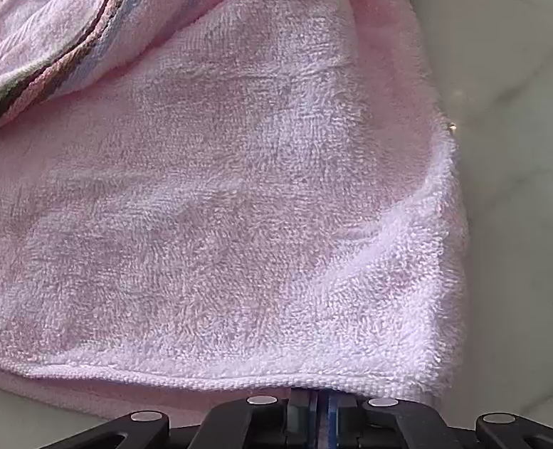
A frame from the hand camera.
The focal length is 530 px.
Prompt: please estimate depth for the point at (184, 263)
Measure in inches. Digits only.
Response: 6.3

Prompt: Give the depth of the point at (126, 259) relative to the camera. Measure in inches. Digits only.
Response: 6.5

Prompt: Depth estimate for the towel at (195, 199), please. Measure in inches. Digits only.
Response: 6.6

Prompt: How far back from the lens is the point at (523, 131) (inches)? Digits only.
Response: 7.5

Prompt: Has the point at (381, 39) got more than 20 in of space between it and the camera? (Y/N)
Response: N.

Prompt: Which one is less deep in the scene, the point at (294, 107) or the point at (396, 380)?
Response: point at (396, 380)

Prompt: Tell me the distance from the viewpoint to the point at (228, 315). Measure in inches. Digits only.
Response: 6.0

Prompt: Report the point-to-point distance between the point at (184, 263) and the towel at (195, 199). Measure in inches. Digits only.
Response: 0.8

